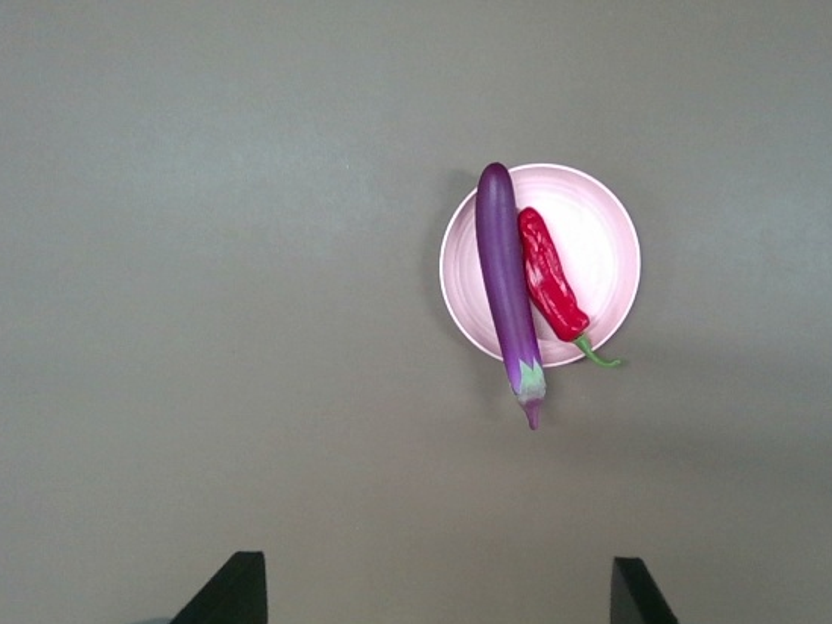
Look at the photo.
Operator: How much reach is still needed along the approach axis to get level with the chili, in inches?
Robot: 16.2
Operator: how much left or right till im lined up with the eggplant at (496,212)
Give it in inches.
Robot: right: 1.1
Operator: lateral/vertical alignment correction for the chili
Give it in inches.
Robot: right: 3.2 / up: 4.0
